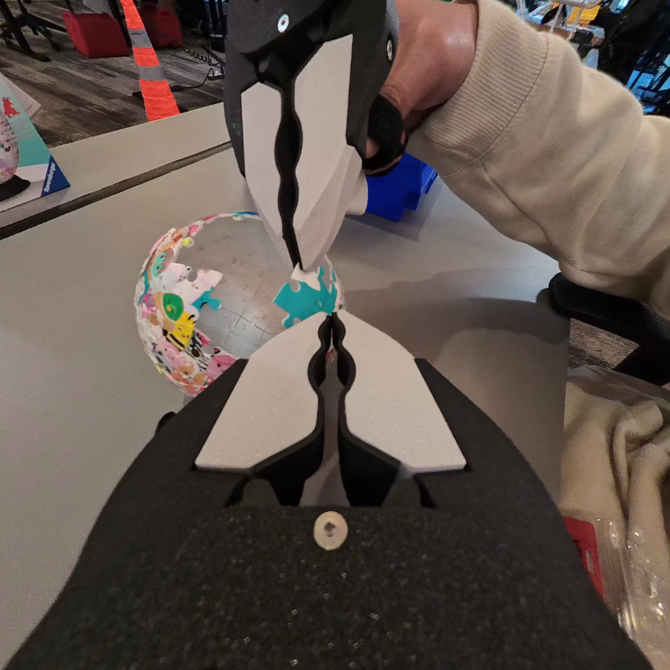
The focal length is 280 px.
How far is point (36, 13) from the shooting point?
338.1 centimetres

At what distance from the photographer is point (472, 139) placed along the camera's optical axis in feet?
0.639

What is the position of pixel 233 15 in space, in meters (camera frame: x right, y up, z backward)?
(-0.049, 0.154, -0.136)

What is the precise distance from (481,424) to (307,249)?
0.334 feet

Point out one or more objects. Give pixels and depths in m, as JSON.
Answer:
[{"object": "puzzle box", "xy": [21, 152], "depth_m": 0.325}, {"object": "grey table", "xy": [72, 326], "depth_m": 0.251}, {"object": "blue bin", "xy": [399, 188], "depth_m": 0.369}, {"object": "puzzle ball", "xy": [235, 300], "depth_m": 0.131}]

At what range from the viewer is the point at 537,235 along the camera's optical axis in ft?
0.818

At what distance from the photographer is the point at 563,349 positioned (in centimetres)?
29.4

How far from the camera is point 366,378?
0.286 feet

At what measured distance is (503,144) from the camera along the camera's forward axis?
7.67 inches

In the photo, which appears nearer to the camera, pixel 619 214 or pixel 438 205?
pixel 619 214

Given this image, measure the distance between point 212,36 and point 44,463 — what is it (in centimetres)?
523.5

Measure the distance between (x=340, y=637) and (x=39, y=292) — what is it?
1.229ft

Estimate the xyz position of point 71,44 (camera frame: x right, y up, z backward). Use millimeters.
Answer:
(-2869, 3161, -3055)

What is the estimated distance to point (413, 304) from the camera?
312 mm

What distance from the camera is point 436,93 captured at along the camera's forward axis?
16.9 cm

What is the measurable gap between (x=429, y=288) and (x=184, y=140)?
50.4 cm

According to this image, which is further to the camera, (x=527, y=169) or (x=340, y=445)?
(x=527, y=169)

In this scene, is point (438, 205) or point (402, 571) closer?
point (402, 571)
